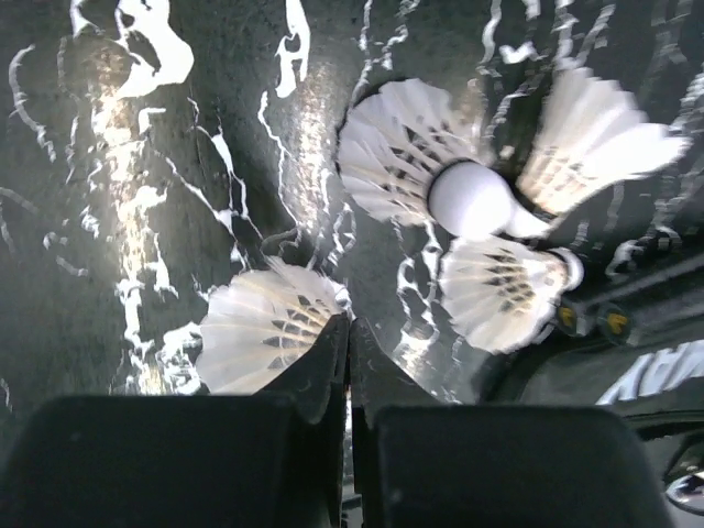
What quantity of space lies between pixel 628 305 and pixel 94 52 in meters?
0.30

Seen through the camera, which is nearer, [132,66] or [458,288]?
[132,66]

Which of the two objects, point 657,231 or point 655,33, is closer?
point 655,33

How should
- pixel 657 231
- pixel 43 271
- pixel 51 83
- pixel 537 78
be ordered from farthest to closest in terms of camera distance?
pixel 657 231
pixel 537 78
pixel 43 271
pixel 51 83

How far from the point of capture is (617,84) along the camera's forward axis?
0.23m

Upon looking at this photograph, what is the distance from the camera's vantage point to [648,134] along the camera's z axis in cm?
17.9

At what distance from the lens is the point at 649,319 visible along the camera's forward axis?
261 millimetres

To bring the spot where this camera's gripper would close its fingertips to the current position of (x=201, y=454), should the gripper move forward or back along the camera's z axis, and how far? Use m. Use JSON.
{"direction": "back", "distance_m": 0.115}

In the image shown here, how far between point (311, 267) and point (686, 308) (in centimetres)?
23.9

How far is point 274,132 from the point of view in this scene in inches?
7.41

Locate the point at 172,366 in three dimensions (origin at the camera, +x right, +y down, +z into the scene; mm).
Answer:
(-99, 54, 233)

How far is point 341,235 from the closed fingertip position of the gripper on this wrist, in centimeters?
8.3

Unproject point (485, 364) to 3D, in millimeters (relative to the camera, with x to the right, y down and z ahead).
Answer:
(97, 71, 314)

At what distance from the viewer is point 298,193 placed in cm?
20.6

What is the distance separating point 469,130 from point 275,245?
4.48 inches

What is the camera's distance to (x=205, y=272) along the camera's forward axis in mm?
212

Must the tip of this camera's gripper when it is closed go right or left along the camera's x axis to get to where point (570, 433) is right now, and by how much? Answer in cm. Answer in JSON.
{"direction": "right", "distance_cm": 1.8}

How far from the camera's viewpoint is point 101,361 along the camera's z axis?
21.9cm

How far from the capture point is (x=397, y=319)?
266 millimetres

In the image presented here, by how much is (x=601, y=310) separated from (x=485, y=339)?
94 millimetres

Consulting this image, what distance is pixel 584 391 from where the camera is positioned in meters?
0.34

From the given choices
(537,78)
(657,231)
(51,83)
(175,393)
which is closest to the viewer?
(51,83)

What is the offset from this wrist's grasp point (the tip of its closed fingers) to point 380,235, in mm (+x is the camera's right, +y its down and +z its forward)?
(16, -37, 82)

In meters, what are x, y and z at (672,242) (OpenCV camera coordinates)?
(0.232, -0.019, 0.308)

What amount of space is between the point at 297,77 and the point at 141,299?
12.8cm

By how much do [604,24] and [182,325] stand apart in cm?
26.1

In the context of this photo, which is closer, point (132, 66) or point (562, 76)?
point (132, 66)
